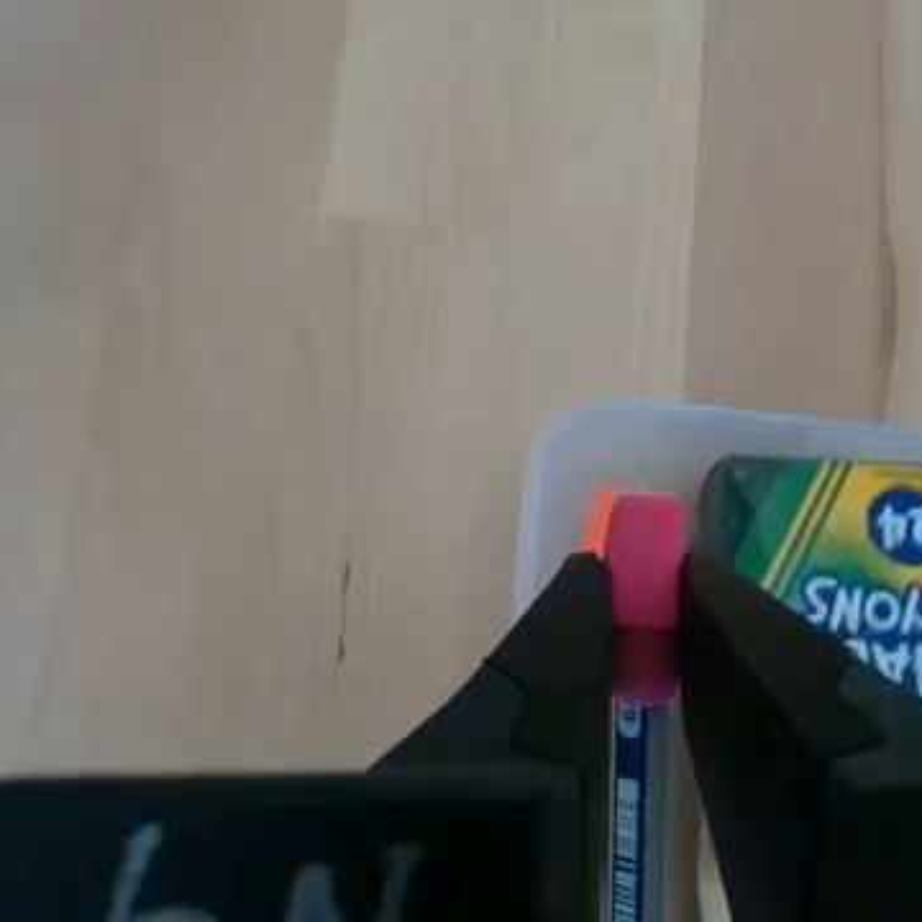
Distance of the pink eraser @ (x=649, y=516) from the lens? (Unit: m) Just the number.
0.100

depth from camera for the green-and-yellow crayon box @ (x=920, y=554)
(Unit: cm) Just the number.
15.9

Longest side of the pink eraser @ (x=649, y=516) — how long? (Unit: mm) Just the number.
16

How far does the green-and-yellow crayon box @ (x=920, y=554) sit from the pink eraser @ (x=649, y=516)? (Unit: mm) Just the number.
84

